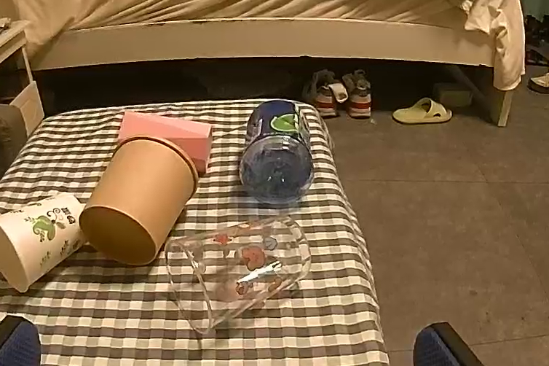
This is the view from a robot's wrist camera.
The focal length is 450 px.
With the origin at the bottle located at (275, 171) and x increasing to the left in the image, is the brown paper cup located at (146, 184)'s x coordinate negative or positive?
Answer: Positive.
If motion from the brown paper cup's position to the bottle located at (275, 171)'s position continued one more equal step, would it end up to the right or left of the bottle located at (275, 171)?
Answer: Right.
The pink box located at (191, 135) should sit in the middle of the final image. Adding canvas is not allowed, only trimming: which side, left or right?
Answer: Right.
